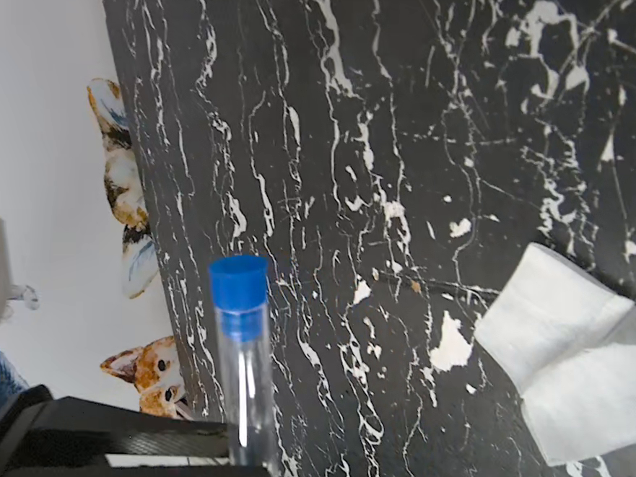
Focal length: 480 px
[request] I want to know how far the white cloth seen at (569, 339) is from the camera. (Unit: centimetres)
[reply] 23 centimetres.
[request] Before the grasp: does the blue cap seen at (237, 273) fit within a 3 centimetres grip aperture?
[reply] Yes.
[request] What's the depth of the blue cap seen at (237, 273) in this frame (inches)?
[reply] 5 inches.
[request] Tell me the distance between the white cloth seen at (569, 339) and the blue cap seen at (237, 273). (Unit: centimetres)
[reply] 19 centimetres.
